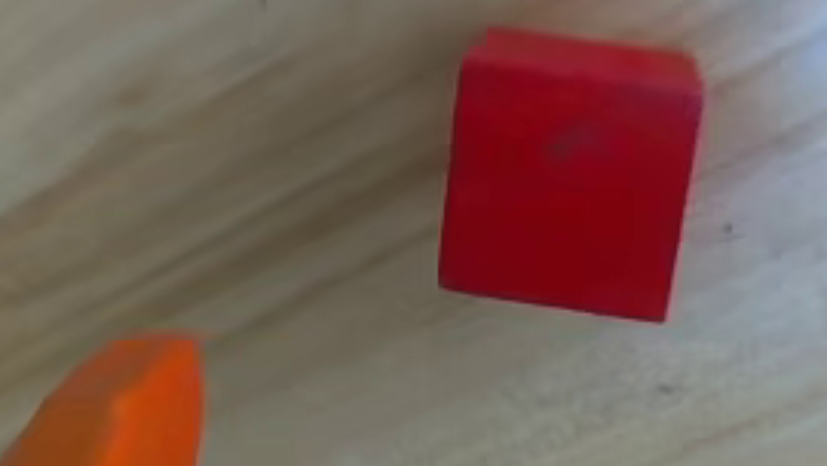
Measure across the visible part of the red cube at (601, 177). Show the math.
Real span ≈ 3.9 cm
Edges: (450, 154), (686, 190)
Span in the image = √((686 − 450)² + (190 − 154)²) = 239 px
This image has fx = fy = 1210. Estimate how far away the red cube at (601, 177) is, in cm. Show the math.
Depth = focal length × real span ÷ span in the image = 1210 × 3.9 ÷ 239 = 19.7 cm
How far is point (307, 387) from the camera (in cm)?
26.1
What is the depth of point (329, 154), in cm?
24.4
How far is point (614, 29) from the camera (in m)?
0.229
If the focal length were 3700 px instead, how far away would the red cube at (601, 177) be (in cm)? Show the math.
Depth = focal length × real span ÷ span in the image = 3700 × 3.9 ÷ 239 = 60.4 cm
